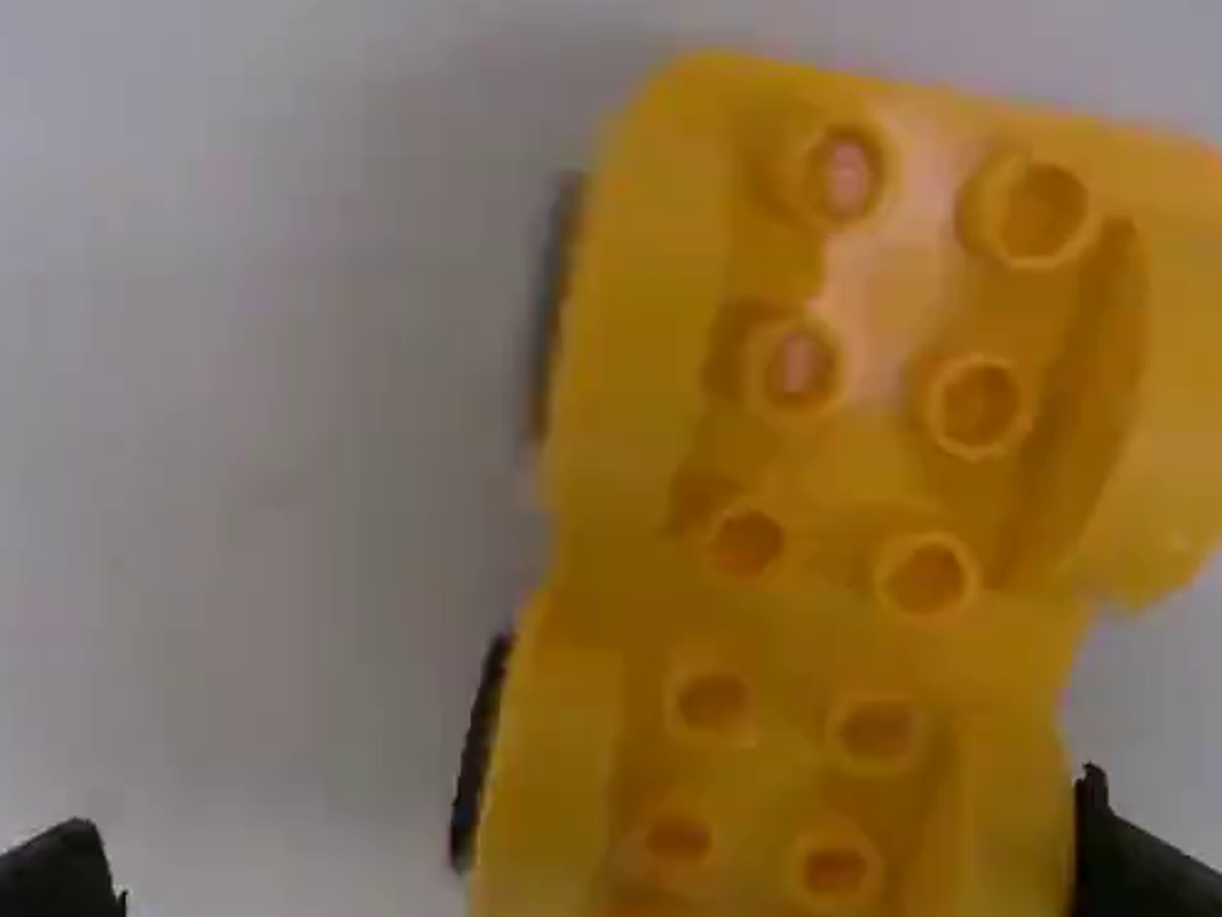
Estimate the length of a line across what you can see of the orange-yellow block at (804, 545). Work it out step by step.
Real span ≈ 4.9 cm
Opposite edges: (548, 501), (1140, 604)
Span in pixels = √((1140 − 548)² + (604 − 501)²) = 601 px
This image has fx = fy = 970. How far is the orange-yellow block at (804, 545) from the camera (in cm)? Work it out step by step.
Distance from the camera = focal length × real span / span in pixels = 970 × 4.9 / 601 = 7.9 cm
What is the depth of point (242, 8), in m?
0.092
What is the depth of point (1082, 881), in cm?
8.8
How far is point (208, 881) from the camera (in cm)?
12.7
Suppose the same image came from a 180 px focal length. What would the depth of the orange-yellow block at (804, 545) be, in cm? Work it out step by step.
Distance from the camera = focal length × real span / span in pixels = 180 × 4.9 / 601 = 1.5 cm
